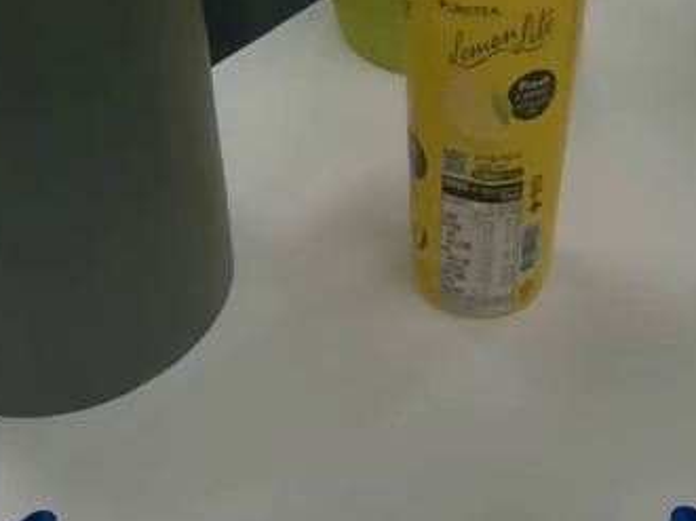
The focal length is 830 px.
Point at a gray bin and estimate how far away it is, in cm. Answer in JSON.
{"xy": [39, 85], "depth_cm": 24.0}
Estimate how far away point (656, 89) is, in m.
0.480
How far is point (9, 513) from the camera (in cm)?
31.8
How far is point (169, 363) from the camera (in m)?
0.361
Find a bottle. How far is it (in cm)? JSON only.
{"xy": [484, 127], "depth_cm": 29.1}
